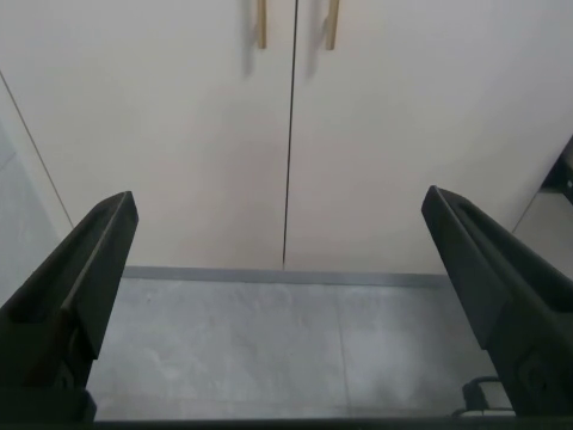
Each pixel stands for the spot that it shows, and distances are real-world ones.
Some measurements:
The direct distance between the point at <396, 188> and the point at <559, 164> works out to 240 mm.
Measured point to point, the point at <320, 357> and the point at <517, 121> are 519 mm apart.
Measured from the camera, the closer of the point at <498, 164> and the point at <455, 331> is the point at <498, 164>.
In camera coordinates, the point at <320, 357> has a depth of 762 mm.
